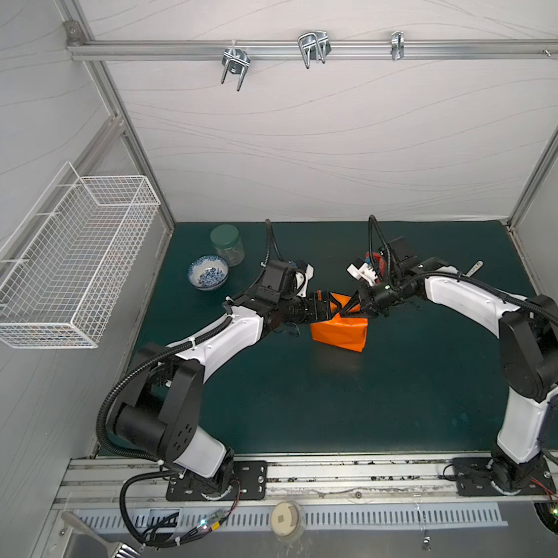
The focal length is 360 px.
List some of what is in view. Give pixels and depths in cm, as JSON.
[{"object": "round white puck", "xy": [285, 515], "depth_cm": 62.0}, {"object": "blue white ceramic bowl", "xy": [208, 272], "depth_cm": 109.5}, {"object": "green lidded glass jar", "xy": [226, 239], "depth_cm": 105.6}, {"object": "white wire basket", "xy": [47, 284], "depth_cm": 68.2}, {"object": "aluminium base rail", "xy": [84, 482], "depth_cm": 76.0}]
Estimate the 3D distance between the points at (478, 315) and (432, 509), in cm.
43.6
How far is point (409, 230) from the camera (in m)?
1.21
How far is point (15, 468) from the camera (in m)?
0.64
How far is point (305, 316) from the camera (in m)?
0.79
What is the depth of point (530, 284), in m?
1.10
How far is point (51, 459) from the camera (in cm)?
72.1
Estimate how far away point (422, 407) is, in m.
0.86
